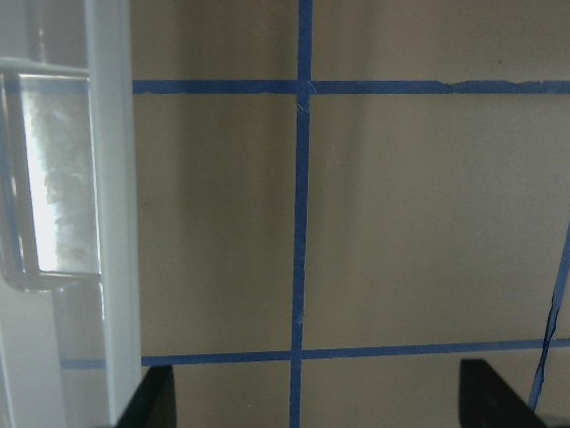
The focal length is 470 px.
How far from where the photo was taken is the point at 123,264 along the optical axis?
0.587ft

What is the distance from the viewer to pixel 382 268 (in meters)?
0.408

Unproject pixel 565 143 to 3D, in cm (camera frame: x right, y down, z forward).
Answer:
(22.8, -5.7, 38.3)

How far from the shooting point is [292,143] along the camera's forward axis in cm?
36.3

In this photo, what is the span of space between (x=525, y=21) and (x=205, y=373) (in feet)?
1.284

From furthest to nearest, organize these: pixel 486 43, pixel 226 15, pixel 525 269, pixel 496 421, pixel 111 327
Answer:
pixel 525 269, pixel 486 43, pixel 226 15, pixel 111 327, pixel 496 421

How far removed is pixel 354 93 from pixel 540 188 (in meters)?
0.180

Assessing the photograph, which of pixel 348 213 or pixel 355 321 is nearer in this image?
pixel 348 213

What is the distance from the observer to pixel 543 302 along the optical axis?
0.435 meters

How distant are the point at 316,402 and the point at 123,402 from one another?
0.944 feet

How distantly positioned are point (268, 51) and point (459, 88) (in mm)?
148

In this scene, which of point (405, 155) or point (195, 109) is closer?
point (195, 109)

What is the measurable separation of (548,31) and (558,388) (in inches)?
13.47

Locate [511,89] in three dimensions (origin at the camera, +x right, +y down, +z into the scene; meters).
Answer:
(0.176, -0.097, 0.363)

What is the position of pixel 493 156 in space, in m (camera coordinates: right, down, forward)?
(0.169, -0.046, 0.381)

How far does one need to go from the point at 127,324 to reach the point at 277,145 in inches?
8.17

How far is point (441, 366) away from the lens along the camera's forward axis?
0.450 metres

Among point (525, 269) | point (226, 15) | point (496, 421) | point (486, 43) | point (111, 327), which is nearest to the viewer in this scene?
point (496, 421)

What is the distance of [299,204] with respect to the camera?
381mm

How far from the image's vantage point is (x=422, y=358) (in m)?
0.446

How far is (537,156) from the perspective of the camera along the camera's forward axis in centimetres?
38.4

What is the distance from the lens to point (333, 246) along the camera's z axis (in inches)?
15.63

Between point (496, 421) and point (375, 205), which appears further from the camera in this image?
point (375, 205)
